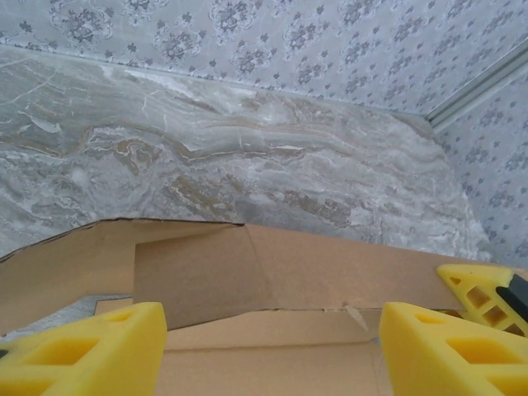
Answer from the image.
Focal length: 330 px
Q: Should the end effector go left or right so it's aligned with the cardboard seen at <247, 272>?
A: Left
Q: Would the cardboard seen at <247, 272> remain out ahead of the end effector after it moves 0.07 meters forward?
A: No
